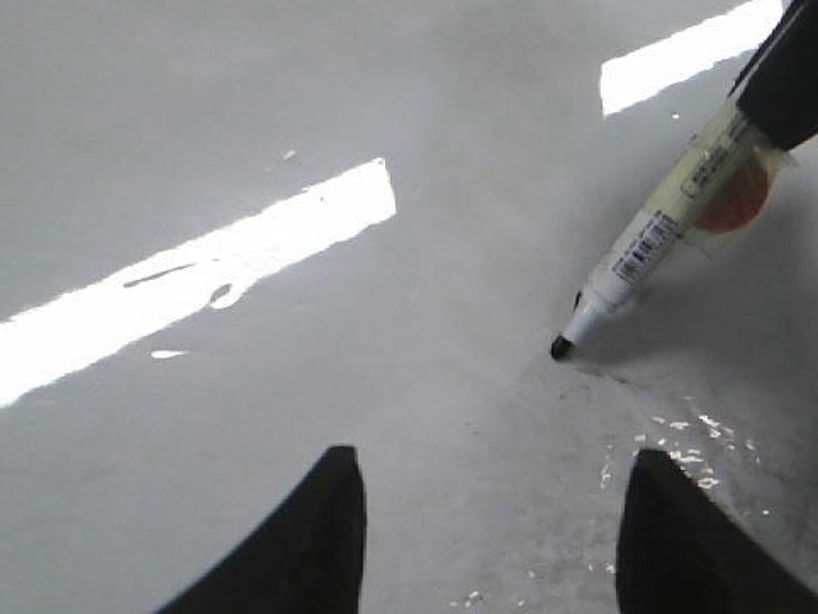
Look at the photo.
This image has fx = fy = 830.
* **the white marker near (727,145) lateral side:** right
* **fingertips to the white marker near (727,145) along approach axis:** 0.148 m
